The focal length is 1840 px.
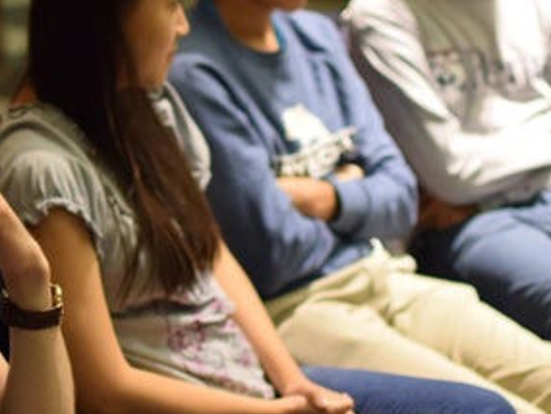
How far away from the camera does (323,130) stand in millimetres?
2995

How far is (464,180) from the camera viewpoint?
320cm

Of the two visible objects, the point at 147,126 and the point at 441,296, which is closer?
the point at 147,126

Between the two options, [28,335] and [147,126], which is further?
[147,126]

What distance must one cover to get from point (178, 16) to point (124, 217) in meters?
0.29

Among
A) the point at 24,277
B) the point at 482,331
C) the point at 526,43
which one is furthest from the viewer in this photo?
the point at 526,43

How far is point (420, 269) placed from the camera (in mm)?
3314

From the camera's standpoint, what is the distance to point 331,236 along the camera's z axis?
9.36 feet

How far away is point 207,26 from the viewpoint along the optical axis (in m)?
2.92

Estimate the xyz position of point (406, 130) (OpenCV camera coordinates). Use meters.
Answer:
(0.23, -0.13, 3.24)

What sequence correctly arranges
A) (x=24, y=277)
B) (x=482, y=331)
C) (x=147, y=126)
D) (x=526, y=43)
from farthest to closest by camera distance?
(x=526, y=43) > (x=482, y=331) > (x=147, y=126) > (x=24, y=277)

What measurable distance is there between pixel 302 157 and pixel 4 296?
45.7 inches

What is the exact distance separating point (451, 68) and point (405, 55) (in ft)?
0.34

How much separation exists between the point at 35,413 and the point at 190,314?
0.62 metres

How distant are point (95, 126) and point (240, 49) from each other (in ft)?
2.10

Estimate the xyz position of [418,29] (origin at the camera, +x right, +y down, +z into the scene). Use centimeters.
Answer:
(25, -31, 328)

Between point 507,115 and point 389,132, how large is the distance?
0.71 feet

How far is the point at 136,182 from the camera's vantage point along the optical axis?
230cm

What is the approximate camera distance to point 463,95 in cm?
330

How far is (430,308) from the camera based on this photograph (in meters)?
2.87

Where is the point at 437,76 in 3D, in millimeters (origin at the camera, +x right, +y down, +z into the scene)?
(288, -231, 3280)

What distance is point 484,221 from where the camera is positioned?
3.22 m

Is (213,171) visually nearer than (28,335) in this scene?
No
